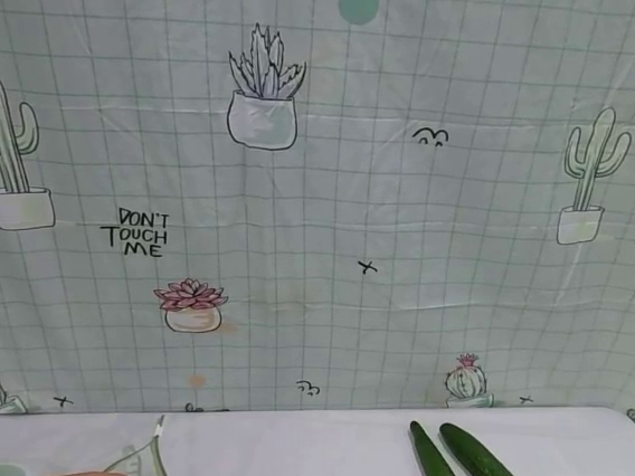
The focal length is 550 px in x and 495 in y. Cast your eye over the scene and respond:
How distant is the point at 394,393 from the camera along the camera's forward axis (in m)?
0.721

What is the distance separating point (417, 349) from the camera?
0.688m

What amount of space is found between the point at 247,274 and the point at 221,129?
18.2 centimetres

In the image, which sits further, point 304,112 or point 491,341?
point 491,341

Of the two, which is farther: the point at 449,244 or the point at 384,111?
the point at 449,244

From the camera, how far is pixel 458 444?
645 millimetres

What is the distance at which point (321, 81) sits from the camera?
1.778 ft

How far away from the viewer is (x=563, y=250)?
64.9 cm

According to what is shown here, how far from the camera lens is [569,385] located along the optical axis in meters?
0.752

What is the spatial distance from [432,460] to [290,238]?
1.097 ft

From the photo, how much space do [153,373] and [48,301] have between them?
161mm

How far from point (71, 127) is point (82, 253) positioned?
0.485 ft

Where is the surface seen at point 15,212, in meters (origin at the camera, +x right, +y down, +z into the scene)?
(-0.304, -0.028, 0.542)

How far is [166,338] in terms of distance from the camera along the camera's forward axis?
64.0cm

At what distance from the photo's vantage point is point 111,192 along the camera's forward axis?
0.552 meters

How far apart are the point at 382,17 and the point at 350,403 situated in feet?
1.679

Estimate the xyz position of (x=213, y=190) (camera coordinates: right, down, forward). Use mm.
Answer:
(-108, -53, 568)

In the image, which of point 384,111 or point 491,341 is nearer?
point 384,111

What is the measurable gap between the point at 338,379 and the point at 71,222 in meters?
0.388

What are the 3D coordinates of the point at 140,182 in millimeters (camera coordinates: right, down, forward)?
(-179, -62, 553)

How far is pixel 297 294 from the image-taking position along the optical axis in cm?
64.2
